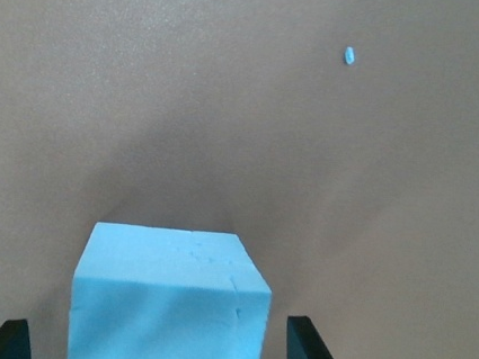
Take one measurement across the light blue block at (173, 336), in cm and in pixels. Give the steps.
Actual size ~ 5.8 cm
Edges: (70, 327), (261, 344)
Size in pixels = sqrt((261 - 70)**2 + (344 - 327)**2) = 192 px
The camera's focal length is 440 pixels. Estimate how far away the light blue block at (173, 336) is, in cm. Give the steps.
Depth = focal length * actual size / size in pixels = 440 * 5.8 / 192 = 13.3 cm
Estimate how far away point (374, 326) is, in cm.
20.2
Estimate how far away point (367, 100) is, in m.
0.18
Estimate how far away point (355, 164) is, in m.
0.19
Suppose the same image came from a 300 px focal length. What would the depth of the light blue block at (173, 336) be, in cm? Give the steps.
Depth = focal length * actual size / size in pixels = 300 * 5.8 / 192 = 9.1 cm
